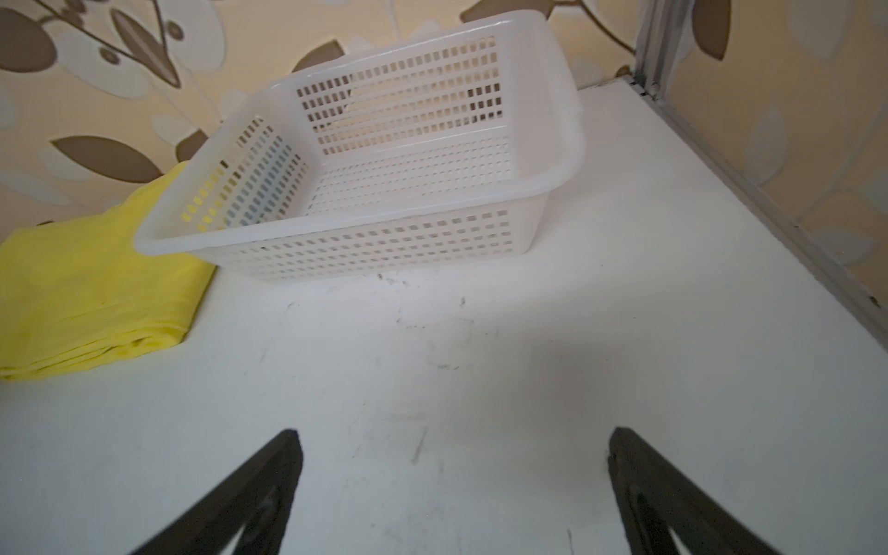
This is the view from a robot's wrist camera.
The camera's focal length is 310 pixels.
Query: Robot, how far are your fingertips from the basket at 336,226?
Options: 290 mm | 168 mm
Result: 168 mm
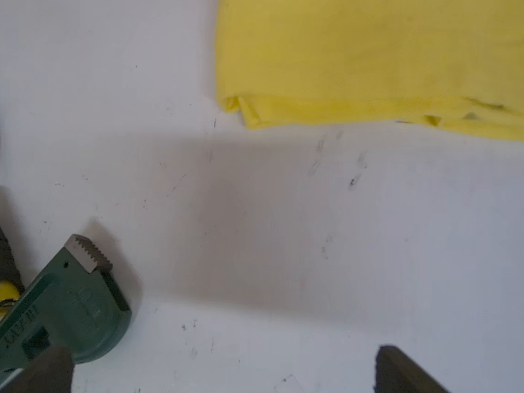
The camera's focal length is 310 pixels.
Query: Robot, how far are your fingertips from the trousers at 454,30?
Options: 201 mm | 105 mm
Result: 201 mm
